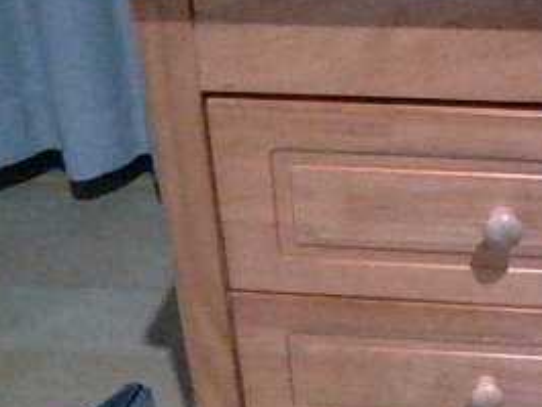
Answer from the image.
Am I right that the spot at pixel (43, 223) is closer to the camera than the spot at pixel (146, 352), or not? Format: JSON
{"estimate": false}
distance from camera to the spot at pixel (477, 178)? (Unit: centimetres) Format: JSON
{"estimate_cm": 47.3}
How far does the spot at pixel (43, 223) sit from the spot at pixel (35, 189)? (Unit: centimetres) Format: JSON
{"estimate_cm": 12.2}
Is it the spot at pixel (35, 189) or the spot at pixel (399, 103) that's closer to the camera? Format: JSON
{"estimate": "spot at pixel (399, 103)"}
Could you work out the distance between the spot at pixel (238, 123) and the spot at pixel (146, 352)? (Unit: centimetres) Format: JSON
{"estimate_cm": 48.1}
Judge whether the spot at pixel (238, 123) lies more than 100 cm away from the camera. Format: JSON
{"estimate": false}
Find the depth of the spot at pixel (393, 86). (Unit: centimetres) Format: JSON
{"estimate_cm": 45.5}
